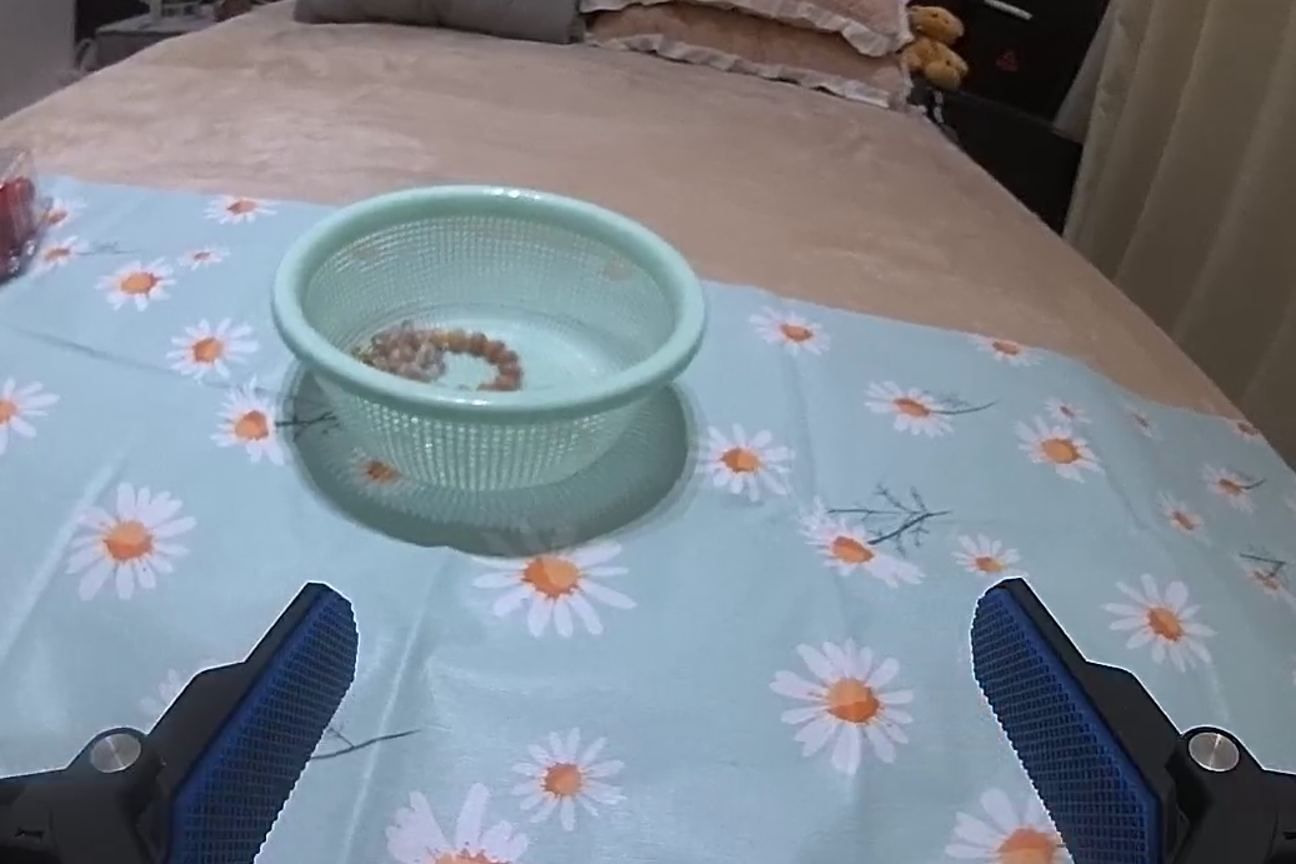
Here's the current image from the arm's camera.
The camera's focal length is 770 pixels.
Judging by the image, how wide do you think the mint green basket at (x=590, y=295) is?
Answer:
~18.1cm.
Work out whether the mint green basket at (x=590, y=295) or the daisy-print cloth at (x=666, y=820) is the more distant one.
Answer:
The mint green basket.
